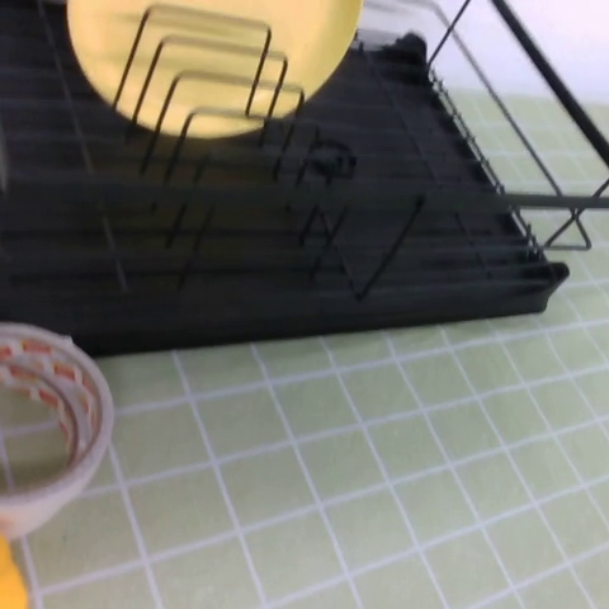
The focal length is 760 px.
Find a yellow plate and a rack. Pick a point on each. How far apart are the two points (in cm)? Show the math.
Yellow plate: pixel (311, 31), depth ≈ 54.8 cm
Rack: pixel (114, 267), depth ≈ 46.0 cm
Offset across the image ≈ 20.4 cm
Depth offset = 54.8 − 46.0 = 8.8 cm
Total distance = √(offset across the image² + depth offset²) = √(20.4² + 8.8²) = 22.2 cm
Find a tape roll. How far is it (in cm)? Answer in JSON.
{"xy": [43, 367], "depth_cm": 39.8}
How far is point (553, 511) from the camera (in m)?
0.508
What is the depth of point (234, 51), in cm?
51.9
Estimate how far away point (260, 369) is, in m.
0.478
